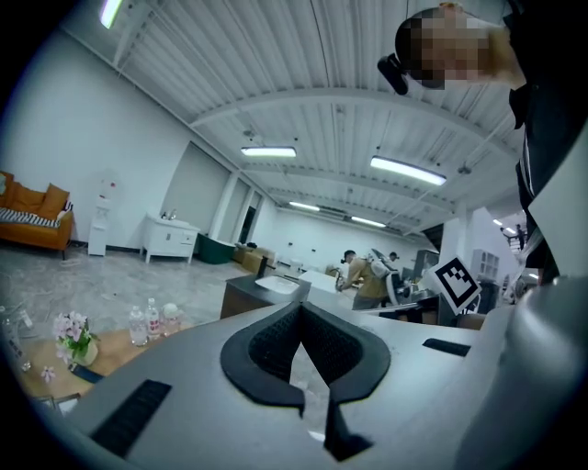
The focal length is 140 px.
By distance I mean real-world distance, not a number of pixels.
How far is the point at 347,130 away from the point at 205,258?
12.628 ft

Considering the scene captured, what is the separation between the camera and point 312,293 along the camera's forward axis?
2.10 metres

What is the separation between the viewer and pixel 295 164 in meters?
3.11

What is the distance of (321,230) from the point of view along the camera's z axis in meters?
5.02

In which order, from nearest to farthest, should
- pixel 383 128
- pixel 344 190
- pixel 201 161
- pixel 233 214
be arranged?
pixel 383 128 → pixel 201 161 → pixel 344 190 → pixel 233 214

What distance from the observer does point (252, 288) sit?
33.48 inches

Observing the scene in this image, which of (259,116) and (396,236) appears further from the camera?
(396,236)

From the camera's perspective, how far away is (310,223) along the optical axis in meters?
5.12

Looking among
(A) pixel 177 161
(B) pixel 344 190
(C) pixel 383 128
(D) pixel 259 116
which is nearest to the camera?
(C) pixel 383 128

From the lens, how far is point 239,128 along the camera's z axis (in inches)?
86.36

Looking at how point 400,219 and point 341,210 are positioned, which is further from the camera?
point 341,210

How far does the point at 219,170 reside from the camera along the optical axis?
3.33m

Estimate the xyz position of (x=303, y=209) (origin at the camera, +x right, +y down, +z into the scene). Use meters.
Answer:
(0.261, -0.896, 5.089)

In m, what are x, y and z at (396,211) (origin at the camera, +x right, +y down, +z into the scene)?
(3.040, -0.681, 3.687)

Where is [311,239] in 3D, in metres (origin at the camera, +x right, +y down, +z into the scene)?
(0.562, 0.193, 5.061)

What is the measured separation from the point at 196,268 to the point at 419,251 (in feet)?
20.03

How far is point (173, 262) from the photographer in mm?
2205

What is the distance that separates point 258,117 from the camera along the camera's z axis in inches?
73.04

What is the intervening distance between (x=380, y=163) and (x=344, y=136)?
692 mm

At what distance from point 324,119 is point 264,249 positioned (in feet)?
12.14

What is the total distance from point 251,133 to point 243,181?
2641 millimetres

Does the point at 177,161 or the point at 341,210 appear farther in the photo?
the point at 341,210

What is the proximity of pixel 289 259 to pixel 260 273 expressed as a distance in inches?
158.62
